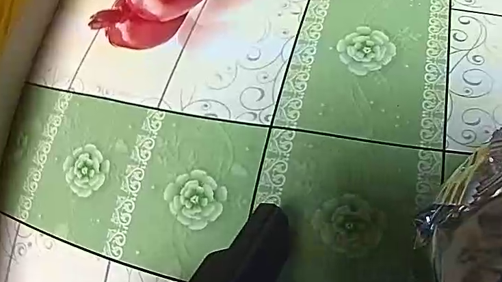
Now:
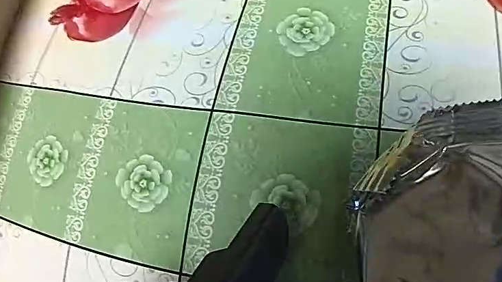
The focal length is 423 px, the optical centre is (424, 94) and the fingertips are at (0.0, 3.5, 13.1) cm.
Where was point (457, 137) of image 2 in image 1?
out of view
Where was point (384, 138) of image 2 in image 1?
[449, 161]
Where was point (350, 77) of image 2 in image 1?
[413, 98]
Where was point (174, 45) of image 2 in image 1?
[227, 58]
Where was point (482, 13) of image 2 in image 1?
out of view
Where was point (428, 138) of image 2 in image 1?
[494, 157]
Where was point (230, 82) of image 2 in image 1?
[289, 99]
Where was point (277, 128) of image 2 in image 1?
[339, 147]
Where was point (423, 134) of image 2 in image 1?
[489, 153]
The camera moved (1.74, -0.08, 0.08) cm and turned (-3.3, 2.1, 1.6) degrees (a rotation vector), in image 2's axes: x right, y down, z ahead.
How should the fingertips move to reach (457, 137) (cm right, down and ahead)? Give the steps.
Match in image 1: out of view, so can't triangulate
Depth ≈ 12.0 cm
Right of the camera = (x − centre x) × depth ÷ focal length = (457 − 424) × 12.0 ÷ 423 = 0.9 cm
Down from the camera = (y − centre y) × depth ÷ focal length = (137 − 94) × 12.0 ÷ 423 = 1.2 cm
From the fingertips = (right, down, depth) − fingertips = (0.9, 1.2, 12.0) − (0.0, 3.5, 13.1) = (0.9, -2.3, -1.1) cm
Between the fingers? no
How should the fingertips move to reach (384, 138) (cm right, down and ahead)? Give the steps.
Match in image 1: (449, 161)
Lens distortion: small
Without the rotation = (449, 161) rotated by (3.3, -2.1, -1.6) degrees = (435, 136)
Disparity in x = 435 − 384 = 51 px
Pixels from centre = 435 − 424 = 11 px
Depth = (focal length × move right − pixels from centre × move ahead) ÷ disparity = (423 × 1.74 − 11 × 0.08) ÷ 51 = (736.02 − 0.88) ÷ 51 = 735.14 ÷ 51 = 14.4 cm
Right of the camera = (x − centre x) × depth ÷ focal length = (384 − 424) × 14.4 ÷ 423 = -1.4 cm
Down from the camera = (y − centre y) × depth ÷ focal length = (138 − 94) × 14.4 ÷ 423 = 1.5 cm
From the fingertips = (right, down, depth) − fingertips = (-1.4, 1.5, 14.4) − (0.0, 3.5, 13.1) = (-1.4, -2.0, 1.3) cm
Between the fingers? no
